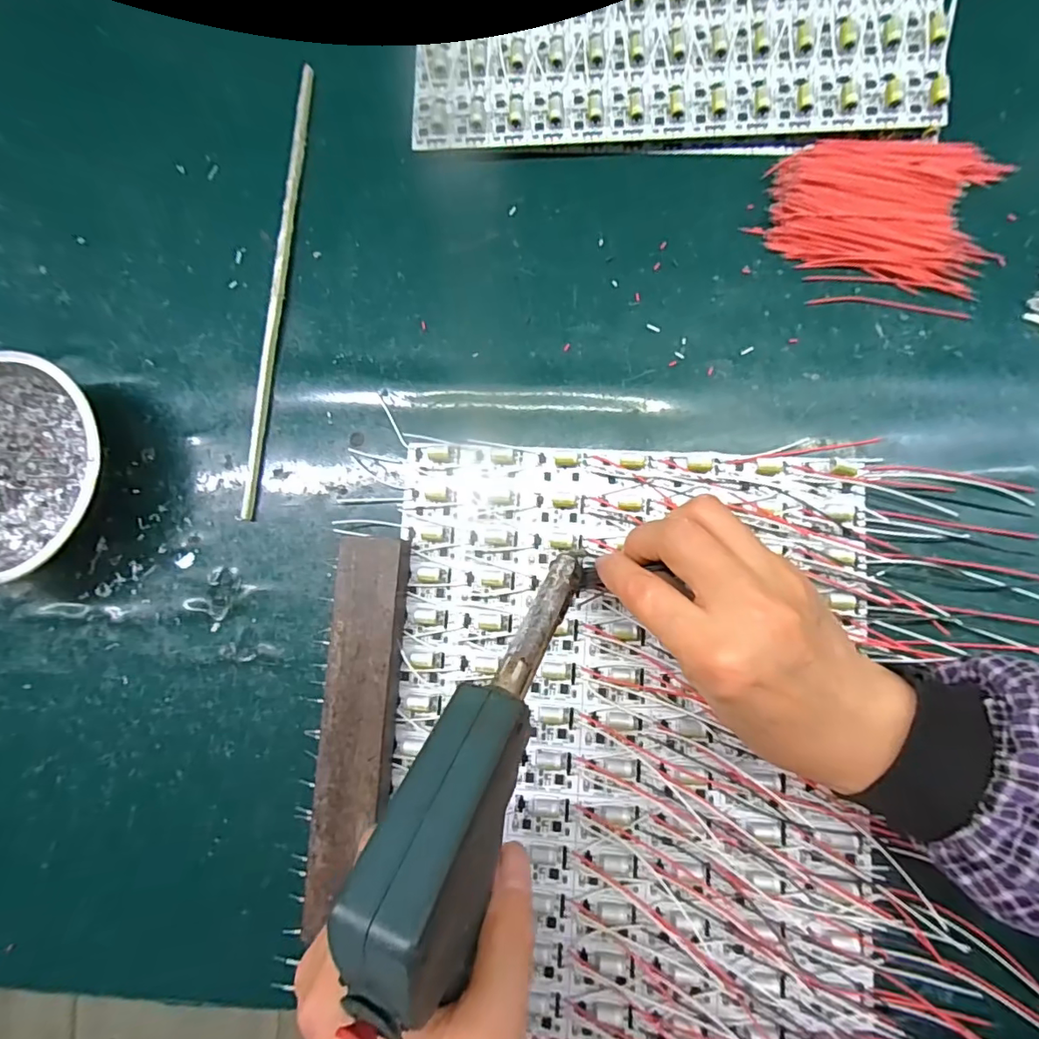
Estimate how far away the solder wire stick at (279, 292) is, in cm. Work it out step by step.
Edge pixels: (309, 66), (247, 520)
Physical size ≈ 27.5 cm
Size in pixels = sqrt((309 - 247)^2 + (520 - 66)^2) = 458 px
Focal length ≈ 530 px
Depth = focal length * physical size / size in pixels = 530 * 27.5 / 458 = 31.8 cm
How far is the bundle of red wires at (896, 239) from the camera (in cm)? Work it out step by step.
Edge pixels: (766, 173), (1010, 173)
Physical size ≈ 13.2 cm
Size in pixels = 1010 - 766 = 244 px
Depth = focal length * physical size / size in pixels = 530 * 13.2 / 244 = 28.7 cm
